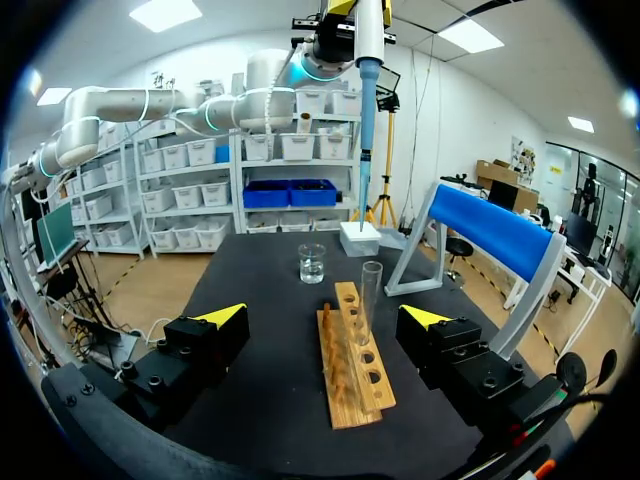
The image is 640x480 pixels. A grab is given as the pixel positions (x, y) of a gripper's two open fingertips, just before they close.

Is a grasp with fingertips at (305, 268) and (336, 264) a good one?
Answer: No

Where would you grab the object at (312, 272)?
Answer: [[295, 260], [328, 259]]

